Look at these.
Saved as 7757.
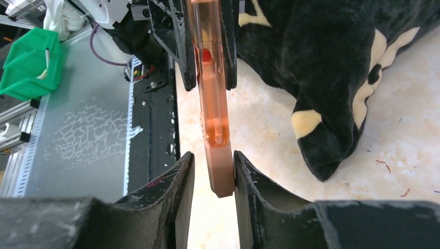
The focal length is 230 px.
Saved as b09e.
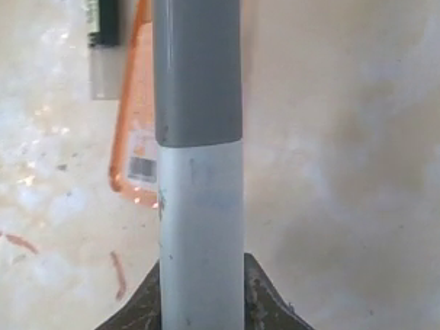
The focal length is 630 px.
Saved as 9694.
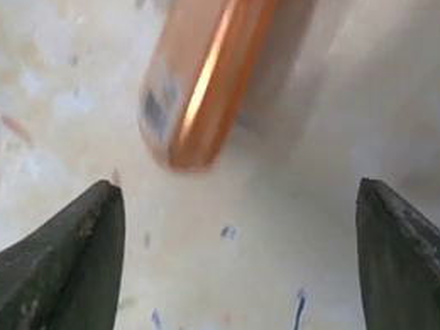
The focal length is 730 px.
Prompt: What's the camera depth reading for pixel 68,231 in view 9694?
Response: The camera is 11.6 centimeters from pixel 68,231 in view 9694.

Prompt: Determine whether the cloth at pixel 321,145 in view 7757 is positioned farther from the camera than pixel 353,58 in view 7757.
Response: Yes

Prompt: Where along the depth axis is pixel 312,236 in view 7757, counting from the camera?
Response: Close to 3.2 centimeters.

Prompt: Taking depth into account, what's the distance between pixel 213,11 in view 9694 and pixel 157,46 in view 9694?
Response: Just about 1.6 centimeters.

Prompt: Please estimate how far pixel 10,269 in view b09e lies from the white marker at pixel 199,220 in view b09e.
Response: About 13.2 centimeters, straight-line.

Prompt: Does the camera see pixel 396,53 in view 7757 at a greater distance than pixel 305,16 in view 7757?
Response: Yes

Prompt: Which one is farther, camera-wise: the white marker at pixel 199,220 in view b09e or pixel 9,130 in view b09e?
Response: That's pixel 9,130 in view b09e.

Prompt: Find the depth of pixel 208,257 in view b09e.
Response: I'd say 8.7 centimeters.

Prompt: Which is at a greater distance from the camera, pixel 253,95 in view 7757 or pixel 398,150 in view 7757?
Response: That would be pixel 253,95 in view 7757.

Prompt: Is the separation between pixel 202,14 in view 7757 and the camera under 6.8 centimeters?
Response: No

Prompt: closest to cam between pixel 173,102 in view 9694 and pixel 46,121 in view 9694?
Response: Pixel 173,102 in view 9694 is nearer the lens.

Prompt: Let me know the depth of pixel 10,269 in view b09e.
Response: Roughly 19.9 centimeters.

